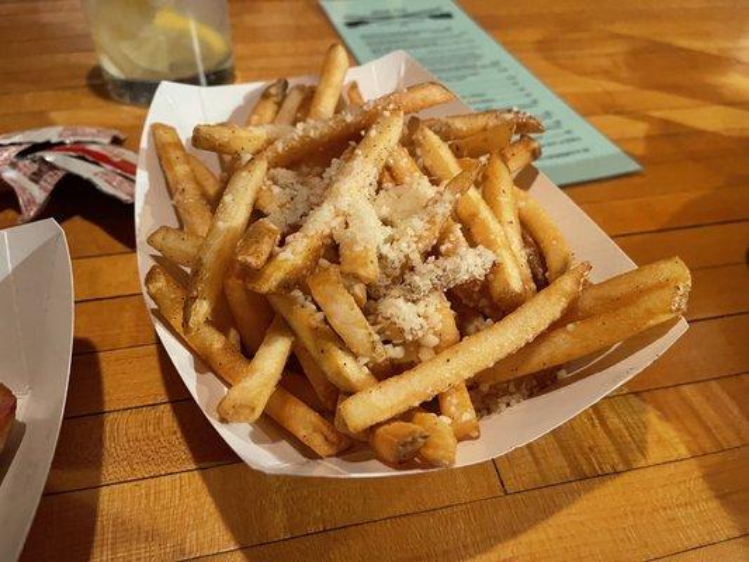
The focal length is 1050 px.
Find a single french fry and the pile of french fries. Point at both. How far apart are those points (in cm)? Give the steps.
Single french fry: pixel (463, 357), depth: about 31.8 cm
Pile of french fries: pixel (378, 269), depth: about 32.9 cm
Offset across the image: about 3.7 cm
Depth offset = 32.9 - 31.8 = 1.1 cm
Total distance = sqrt(offset across the image^2 + depth offset^2) = sqrt(3.7^2 + 1.1^2) = 3.9 cm
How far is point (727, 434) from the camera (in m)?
0.376
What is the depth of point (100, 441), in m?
0.350
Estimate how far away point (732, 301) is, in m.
0.433
